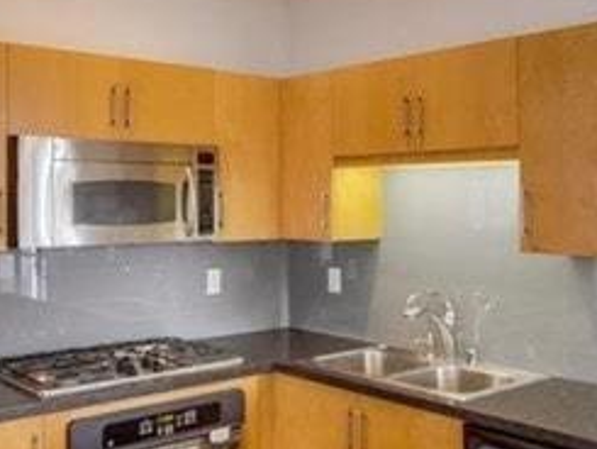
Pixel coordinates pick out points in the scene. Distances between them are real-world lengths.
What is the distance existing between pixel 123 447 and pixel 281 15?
2.23 m

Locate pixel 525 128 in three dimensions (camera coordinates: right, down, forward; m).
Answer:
(0.71, -0.31, 2.46)

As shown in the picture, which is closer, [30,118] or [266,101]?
[30,118]

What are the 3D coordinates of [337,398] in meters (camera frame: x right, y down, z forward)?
(0.13, 0.62, 2.73)

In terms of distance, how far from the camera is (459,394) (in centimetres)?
272

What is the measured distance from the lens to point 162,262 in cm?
328

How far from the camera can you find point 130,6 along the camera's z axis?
3.19m

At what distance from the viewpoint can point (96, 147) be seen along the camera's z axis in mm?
2640

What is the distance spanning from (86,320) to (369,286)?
1.22 metres

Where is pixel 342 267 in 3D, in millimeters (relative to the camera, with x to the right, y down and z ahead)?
(192, 192, 3485)

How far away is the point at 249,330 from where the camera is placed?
362 centimetres

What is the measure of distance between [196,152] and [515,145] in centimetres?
119

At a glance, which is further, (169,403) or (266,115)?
(266,115)

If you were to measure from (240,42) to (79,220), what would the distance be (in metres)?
1.39

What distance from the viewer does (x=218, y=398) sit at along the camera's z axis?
275cm

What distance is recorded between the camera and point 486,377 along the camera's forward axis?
9.49 feet

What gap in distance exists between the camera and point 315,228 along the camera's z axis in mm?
3154

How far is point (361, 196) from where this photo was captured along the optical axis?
323 centimetres

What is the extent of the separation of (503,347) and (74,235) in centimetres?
163

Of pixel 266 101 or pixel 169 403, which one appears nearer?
pixel 169 403

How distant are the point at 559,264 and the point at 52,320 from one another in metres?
1.92
